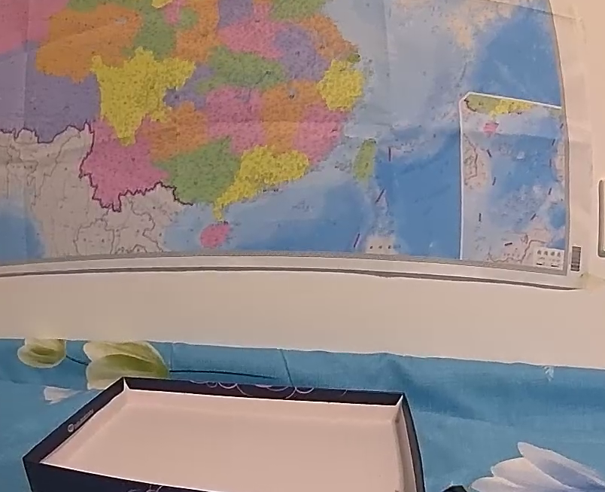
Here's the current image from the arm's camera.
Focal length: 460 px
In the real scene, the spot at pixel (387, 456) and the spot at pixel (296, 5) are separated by 48.9 centimeters, point to point.
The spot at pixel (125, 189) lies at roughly 54.0 centimeters from the camera.
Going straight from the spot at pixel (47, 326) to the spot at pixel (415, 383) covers 49.2 centimeters.
